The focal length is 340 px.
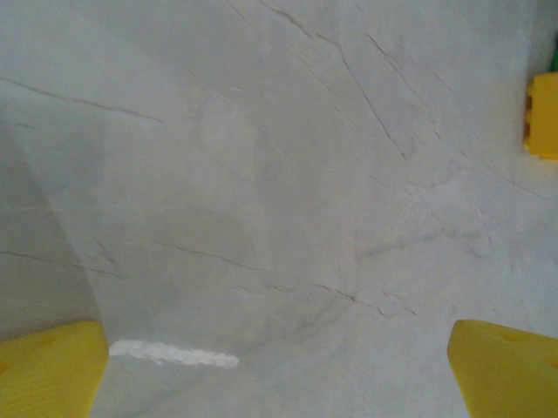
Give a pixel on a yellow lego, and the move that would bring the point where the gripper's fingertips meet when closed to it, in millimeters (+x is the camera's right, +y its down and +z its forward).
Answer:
(546, 112), offset (161, -93, 108)

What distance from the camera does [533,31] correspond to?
201 millimetres

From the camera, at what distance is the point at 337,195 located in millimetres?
135

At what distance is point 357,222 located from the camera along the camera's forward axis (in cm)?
14.4

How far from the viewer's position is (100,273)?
9.2 cm

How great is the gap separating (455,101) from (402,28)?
0.051m

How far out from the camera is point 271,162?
11.6cm

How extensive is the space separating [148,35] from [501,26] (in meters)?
0.188

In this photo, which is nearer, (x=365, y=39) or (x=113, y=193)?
(x=113, y=193)

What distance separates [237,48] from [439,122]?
0.362 feet

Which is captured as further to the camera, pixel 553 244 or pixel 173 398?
pixel 553 244

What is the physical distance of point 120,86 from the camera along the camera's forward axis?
8.8 cm

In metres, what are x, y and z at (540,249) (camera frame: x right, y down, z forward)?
(0.204, 0.030, 0.260)

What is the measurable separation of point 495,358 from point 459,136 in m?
0.132

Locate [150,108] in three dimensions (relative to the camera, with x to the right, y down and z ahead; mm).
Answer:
(-33, -28, 92)

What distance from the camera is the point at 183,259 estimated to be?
104mm

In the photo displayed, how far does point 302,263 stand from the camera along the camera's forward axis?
13.1 centimetres

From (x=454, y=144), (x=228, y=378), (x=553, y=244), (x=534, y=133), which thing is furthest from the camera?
(x=553, y=244)
